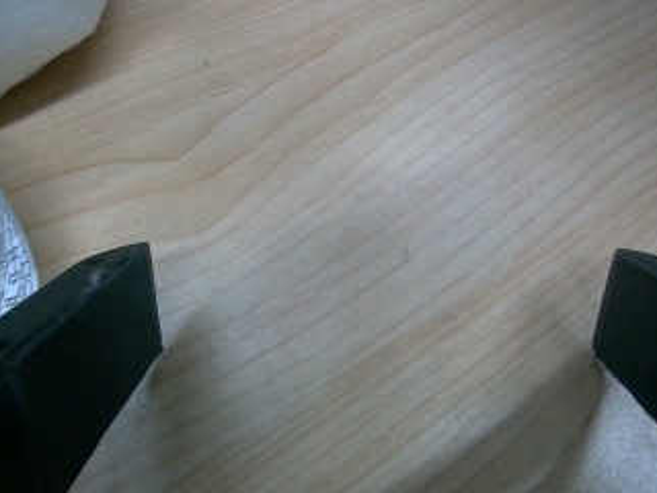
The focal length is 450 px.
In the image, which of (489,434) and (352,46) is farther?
(352,46)

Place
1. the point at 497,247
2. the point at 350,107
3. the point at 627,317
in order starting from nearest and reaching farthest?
the point at 627,317 < the point at 497,247 < the point at 350,107

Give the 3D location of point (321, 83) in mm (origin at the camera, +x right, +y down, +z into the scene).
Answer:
(-2, -49, 134)

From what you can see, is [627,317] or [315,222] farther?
[315,222]

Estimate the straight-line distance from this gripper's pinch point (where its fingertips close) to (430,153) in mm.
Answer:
38

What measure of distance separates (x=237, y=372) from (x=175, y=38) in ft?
0.36

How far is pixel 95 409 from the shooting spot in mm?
68

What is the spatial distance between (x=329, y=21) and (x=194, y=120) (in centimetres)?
5.7

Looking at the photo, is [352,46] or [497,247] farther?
[352,46]

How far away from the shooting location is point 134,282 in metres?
0.08

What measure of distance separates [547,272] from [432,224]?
2.9 cm

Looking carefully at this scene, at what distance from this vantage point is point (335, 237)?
0.365 feet

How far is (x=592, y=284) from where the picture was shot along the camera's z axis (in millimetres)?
104

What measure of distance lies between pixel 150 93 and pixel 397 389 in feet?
0.36

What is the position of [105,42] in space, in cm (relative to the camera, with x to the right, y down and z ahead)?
(-7.2, -6.6, 14.5)

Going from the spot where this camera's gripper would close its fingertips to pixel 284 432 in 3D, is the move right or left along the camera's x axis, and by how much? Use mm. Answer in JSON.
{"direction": "left", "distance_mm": 20}

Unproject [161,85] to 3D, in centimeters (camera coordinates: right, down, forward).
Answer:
(-5.1, -4.9, 13.6)

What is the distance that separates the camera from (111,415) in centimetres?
7.2

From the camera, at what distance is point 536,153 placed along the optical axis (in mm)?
121

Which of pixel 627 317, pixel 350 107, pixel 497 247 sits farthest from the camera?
pixel 350 107

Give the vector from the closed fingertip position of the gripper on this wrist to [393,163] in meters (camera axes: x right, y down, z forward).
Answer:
(0.006, -0.030, 0.007)

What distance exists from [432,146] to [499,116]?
23 mm

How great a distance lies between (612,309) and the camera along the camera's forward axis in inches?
3.12

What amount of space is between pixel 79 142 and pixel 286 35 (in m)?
0.07

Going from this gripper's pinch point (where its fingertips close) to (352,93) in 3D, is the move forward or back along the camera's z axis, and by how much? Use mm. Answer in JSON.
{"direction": "forward", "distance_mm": 19}

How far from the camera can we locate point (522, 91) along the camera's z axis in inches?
5.15

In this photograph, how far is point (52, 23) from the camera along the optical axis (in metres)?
0.11
